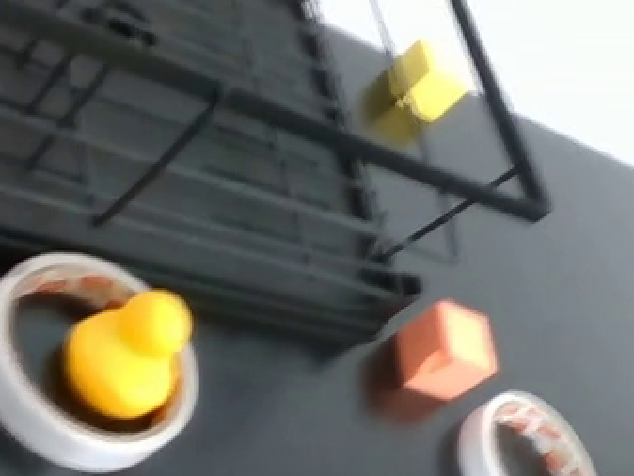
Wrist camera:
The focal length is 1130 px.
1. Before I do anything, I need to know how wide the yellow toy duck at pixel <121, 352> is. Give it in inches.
Around 2.1in, I'd say.
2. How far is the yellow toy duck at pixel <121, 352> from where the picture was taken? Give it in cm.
It's roughly 46.9cm from the lens.
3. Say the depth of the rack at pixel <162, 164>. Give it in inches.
About 18.0in from the camera.
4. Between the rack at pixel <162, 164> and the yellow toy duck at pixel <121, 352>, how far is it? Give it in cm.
Somewhere around 7.9cm.
